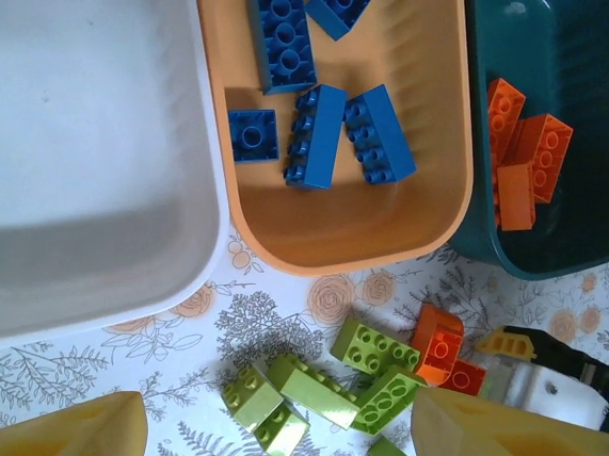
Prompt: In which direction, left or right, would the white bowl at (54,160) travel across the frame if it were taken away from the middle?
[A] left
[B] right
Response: A

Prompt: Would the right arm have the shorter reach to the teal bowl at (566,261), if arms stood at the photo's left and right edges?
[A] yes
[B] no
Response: A

